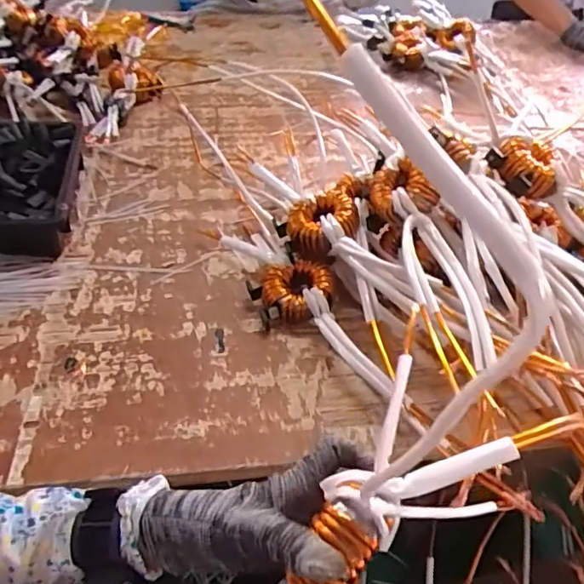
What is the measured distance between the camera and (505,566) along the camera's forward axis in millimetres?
719

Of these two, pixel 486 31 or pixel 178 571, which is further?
pixel 486 31

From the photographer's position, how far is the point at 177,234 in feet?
2.292

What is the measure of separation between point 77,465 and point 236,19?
1.120 metres

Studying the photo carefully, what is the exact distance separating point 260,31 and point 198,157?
558mm

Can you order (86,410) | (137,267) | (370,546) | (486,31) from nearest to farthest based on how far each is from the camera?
1. (370,546)
2. (86,410)
3. (137,267)
4. (486,31)

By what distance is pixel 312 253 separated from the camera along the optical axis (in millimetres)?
629

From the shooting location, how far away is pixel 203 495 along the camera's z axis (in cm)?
35.1

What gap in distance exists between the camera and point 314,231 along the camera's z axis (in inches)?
23.53

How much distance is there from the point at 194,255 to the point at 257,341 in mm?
157

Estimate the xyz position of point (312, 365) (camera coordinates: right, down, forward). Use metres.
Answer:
(0.021, 0.077, 0.570)

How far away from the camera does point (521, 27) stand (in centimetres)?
133.2

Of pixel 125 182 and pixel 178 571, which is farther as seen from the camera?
pixel 125 182

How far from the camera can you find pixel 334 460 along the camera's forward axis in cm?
36.2

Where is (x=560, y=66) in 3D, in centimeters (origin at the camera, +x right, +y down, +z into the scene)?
(58.7, -49.2, 119.5)

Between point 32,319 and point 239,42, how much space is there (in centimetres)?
82.6

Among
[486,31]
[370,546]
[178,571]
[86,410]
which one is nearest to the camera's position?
[370,546]

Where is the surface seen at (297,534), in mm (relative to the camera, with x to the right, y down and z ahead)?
(3, 135, 305)

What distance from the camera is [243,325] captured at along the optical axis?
0.608m

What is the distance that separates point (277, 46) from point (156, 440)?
986 millimetres

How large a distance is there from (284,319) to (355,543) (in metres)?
0.315

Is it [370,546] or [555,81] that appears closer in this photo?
[370,546]

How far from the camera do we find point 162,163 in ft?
2.670
